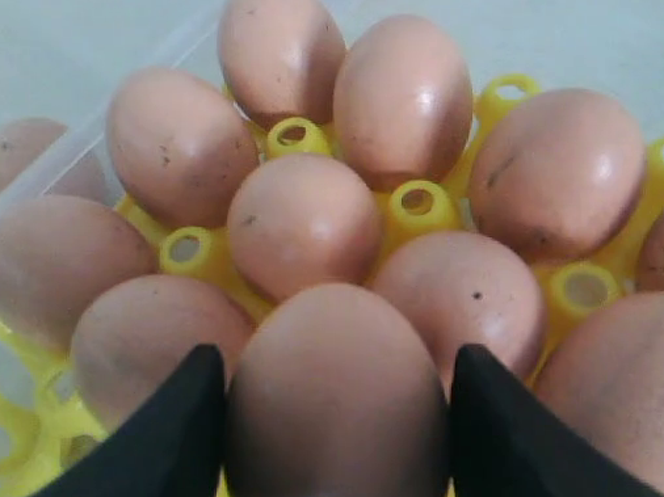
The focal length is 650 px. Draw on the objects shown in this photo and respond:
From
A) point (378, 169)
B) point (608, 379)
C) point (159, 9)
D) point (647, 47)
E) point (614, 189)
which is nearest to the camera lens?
point (608, 379)

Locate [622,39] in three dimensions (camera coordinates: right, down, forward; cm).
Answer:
(11.2, -8.0, 24.6)

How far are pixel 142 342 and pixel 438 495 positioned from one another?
0.252 feet

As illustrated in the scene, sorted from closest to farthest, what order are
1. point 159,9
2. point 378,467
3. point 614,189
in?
point 378,467 < point 614,189 < point 159,9

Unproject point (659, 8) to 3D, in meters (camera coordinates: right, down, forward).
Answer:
(0.128, -0.094, 0.249)

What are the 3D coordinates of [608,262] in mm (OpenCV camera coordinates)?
(71, 4, 167)

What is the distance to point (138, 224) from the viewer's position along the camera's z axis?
0.199m

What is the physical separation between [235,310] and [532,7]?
0.187 metres

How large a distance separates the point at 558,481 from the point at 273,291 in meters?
0.099

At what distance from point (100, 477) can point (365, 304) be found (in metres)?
0.049

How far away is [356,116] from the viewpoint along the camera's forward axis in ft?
0.600

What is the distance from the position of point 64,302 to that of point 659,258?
14.8 centimetres

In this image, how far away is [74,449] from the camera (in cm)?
18.2

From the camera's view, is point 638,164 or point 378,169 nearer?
point 638,164

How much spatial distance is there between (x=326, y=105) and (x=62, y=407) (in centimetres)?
11.8

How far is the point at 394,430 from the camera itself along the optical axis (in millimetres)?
98

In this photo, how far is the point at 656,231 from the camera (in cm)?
15.4

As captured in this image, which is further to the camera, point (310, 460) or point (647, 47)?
point (647, 47)

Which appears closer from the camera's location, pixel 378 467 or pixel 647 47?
pixel 378 467

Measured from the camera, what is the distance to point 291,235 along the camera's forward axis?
15.6 centimetres

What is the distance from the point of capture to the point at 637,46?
243 millimetres

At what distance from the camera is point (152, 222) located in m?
0.201

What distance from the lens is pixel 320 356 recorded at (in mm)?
101
